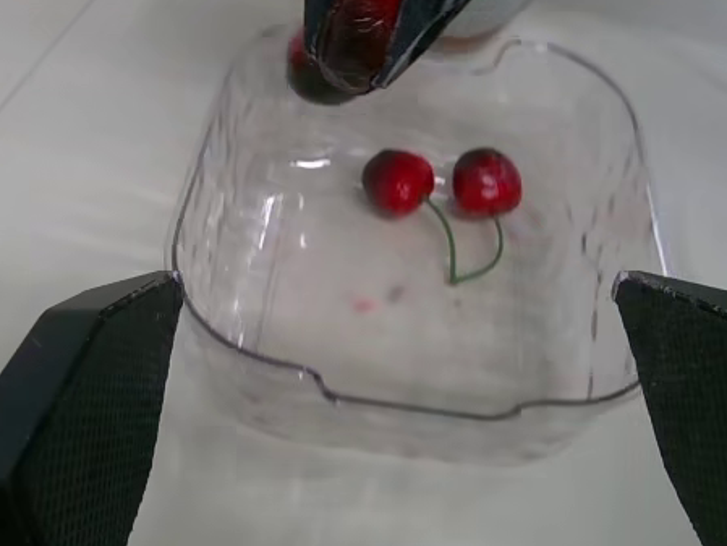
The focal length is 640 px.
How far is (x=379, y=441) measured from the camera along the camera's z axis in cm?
23.5

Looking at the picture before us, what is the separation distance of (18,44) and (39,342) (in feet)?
1.05

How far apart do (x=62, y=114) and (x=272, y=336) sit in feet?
0.52

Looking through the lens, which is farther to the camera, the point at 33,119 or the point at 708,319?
the point at 33,119

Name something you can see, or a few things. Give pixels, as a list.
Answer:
- clear bowl (357, 399)

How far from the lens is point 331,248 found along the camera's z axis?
10.89 inches

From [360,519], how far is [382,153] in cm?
15.0

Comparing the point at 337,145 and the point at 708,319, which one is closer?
the point at 708,319

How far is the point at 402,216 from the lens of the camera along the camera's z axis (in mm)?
289

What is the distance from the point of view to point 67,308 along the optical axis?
2.98 inches

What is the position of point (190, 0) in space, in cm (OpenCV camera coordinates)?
(-10.0, -15.7, 35.8)

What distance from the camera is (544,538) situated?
0.22 metres

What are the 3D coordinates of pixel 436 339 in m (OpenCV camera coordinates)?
(0.029, 0.026, 0.260)

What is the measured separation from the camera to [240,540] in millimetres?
211

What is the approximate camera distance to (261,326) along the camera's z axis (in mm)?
253

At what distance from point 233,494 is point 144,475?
0.15 m

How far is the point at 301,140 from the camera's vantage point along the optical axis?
0.975 ft

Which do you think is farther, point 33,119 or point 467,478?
point 33,119
